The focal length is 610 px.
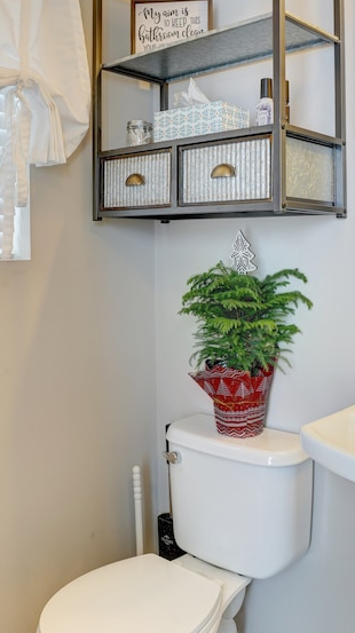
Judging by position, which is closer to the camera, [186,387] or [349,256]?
[349,256]

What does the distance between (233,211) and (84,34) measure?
76 cm

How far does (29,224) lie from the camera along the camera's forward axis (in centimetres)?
168

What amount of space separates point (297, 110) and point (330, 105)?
97 millimetres

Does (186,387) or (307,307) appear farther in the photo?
(186,387)

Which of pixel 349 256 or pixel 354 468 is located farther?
pixel 349 256

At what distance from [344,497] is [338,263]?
1.97 ft

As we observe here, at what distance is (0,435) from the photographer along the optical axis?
5.54 ft

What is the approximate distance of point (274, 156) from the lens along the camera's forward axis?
1.32 metres

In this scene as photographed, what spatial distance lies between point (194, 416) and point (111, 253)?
0.56 metres

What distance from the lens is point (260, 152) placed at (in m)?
1.38

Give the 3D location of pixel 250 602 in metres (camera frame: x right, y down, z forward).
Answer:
(0.22, 0.83, 1.88)

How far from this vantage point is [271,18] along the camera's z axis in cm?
135

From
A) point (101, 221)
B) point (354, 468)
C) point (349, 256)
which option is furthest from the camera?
point (101, 221)

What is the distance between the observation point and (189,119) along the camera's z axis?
156 cm

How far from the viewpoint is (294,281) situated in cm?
166

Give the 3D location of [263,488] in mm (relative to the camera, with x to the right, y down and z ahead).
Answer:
(218, 421, 1564)

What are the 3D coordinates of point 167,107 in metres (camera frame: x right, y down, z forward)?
(-0.03, -0.71, 2.00)

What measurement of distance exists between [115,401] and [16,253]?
0.58 metres

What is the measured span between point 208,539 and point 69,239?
917mm

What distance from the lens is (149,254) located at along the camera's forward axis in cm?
204

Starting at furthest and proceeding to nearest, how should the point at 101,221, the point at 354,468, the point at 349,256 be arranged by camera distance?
the point at 101,221, the point at 349,256, the point at 354,468

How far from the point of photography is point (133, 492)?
204cm
